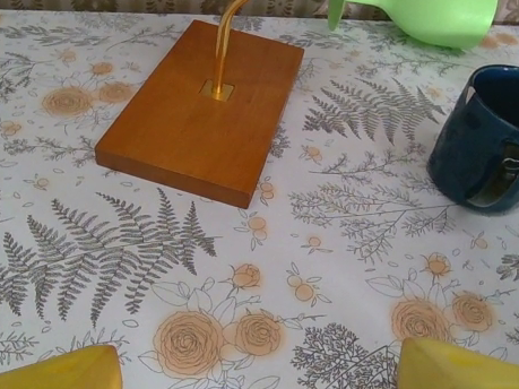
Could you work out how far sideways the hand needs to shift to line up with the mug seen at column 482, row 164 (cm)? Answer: 16.5 centimetres right
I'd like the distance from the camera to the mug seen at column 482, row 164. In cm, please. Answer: approximately 31.7 centimetres
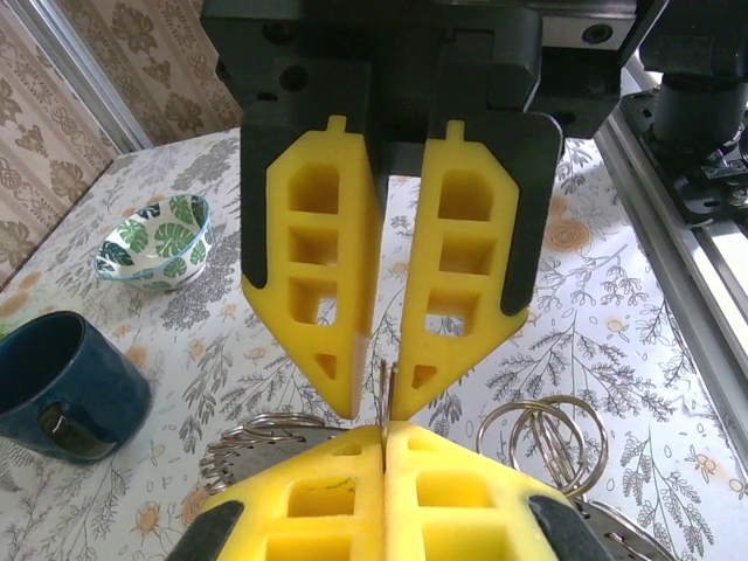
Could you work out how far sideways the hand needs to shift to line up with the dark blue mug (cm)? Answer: 20.3 centimetres left
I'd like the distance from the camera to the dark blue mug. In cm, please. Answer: approximately 29.8 centimetres
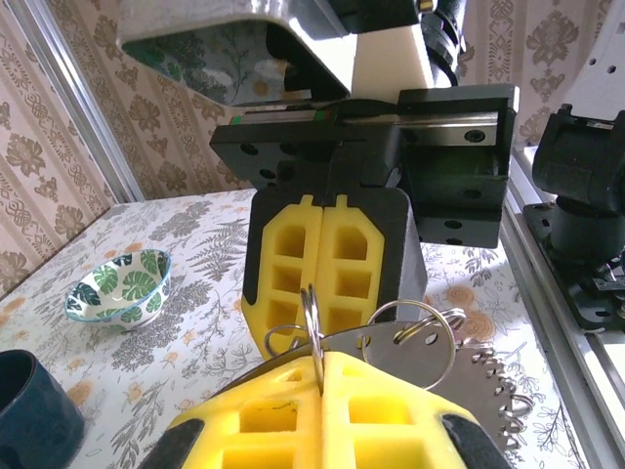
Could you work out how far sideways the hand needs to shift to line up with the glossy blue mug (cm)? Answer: 21.6 centimetres left
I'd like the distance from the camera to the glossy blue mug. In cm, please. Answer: approximately 29.4 centimetres
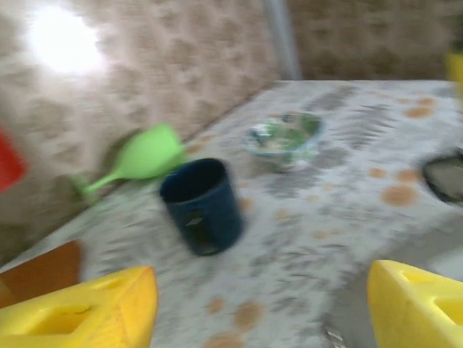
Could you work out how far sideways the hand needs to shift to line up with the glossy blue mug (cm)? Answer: 6.0 centimetres left
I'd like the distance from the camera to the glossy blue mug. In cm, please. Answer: approximately 36.4 centimetres
